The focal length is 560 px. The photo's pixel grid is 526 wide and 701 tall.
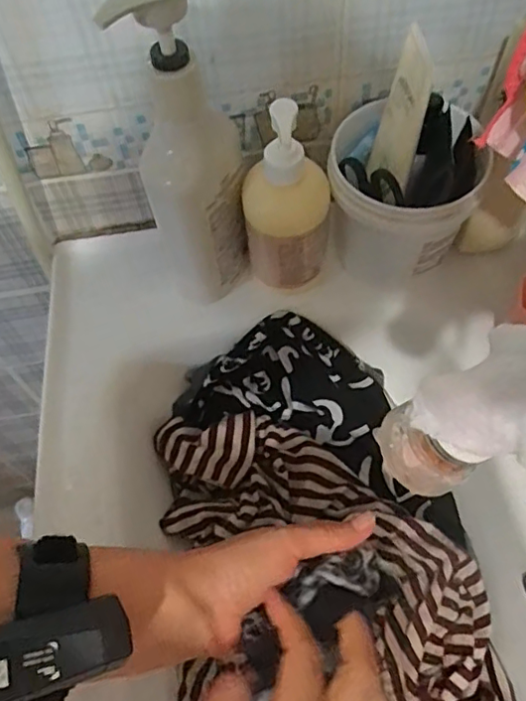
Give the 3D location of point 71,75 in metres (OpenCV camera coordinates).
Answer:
(-0.151, -0.217, 0.442)

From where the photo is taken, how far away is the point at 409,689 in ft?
1.430

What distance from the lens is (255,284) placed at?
0.543 m

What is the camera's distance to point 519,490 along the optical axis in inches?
16.96

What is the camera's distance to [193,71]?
13.96 inches

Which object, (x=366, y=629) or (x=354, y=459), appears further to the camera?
(x=354, y=459)

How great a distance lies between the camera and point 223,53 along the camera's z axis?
434 millimetres

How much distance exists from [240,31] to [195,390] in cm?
31.3

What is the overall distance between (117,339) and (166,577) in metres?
0.275

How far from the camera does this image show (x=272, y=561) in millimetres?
329

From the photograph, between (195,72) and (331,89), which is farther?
(331,89)

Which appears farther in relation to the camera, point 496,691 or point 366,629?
point 496,691

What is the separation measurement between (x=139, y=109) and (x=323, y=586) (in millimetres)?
394

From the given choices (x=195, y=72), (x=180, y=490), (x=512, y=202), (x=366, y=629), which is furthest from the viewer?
(x=180, y=490)

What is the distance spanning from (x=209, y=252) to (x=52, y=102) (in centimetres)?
17.7

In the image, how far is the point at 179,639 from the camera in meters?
0.308

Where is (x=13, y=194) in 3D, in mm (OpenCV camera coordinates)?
(-240, -150, 536)

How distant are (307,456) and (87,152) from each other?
13.53 inches

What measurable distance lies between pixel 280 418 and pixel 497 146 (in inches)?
13.54

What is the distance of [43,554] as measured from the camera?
302 mm

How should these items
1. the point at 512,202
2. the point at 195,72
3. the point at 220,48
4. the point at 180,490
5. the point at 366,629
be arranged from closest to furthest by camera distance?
the point at 366,629, the point at 195,72, the point at 220,48, the point at 512,202, the point at 180,490

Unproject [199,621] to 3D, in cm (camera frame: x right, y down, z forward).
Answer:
(-3.5, 15.1, 31.2)

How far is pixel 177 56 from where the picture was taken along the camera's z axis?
348 millimetres
